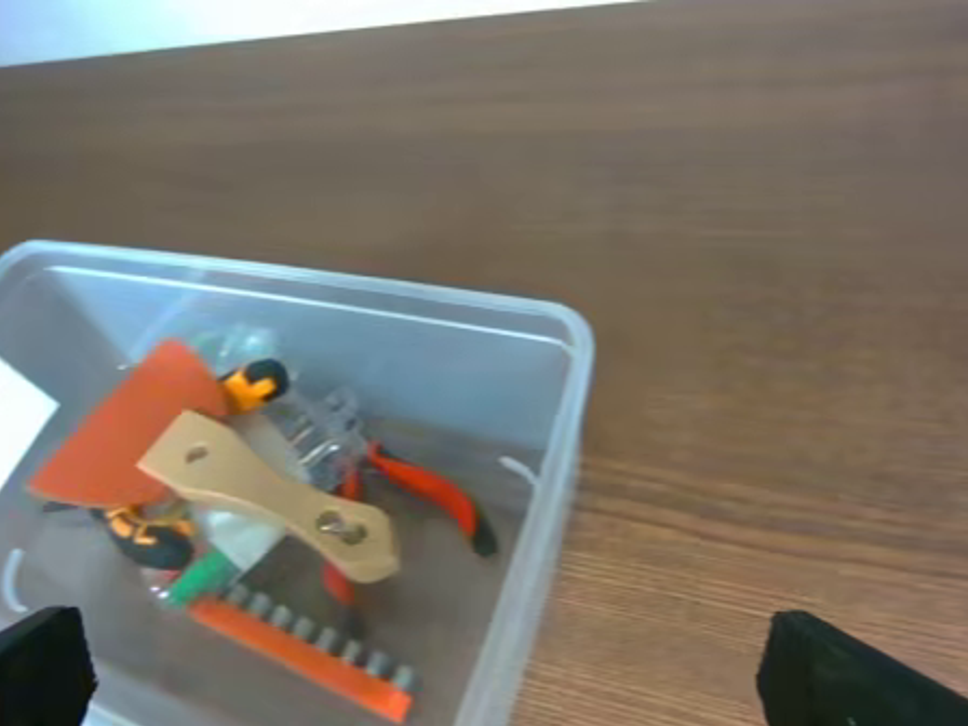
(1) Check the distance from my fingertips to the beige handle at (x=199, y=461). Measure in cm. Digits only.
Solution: 23.0
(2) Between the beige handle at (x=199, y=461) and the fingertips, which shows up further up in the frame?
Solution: the beige handle at (x=199, y=461)
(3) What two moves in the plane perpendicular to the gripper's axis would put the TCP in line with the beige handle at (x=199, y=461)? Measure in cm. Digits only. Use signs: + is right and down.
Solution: [-9.6, 8.5]
